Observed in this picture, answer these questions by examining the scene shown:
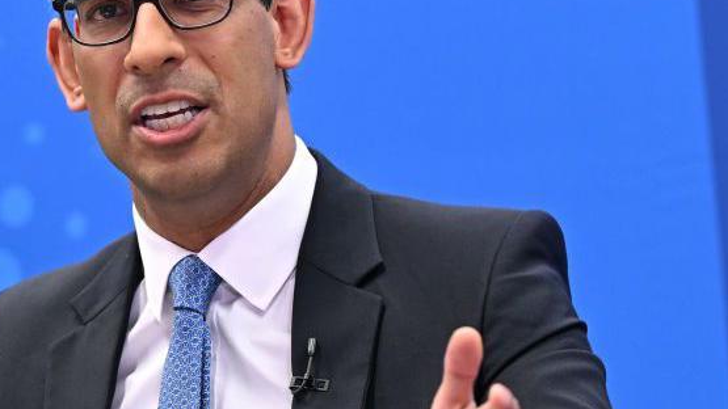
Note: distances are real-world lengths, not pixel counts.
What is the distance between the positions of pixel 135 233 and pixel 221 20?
17.3 inches

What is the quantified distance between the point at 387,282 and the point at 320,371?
19cm

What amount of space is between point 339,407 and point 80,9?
2.27 feet

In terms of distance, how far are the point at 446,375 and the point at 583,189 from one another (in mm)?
2452

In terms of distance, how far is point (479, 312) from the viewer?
365cm

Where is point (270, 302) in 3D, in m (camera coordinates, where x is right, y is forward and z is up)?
(-0.12, 3.88, -0.13)

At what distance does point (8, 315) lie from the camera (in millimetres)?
4294

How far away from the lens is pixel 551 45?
528 centimetres

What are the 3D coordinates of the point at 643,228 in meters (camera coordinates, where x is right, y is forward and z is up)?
(0.48, 5.21, -0.04)

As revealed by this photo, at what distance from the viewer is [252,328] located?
3.86 metres

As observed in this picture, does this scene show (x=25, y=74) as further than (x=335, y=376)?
Yes

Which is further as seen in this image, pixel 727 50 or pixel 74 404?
pixel 727 50

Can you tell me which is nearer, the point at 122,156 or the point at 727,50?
the point at 122,156

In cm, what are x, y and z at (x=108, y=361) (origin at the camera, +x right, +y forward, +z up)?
(-33, 393, -20)

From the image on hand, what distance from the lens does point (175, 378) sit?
3.77 meters

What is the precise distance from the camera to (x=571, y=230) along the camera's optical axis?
5291 mm

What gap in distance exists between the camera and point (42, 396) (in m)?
4.01

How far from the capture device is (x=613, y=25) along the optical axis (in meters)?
5.23

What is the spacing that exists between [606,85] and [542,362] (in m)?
1.75

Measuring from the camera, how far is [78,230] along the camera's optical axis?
5.91 metres

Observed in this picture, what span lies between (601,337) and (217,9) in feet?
5.14
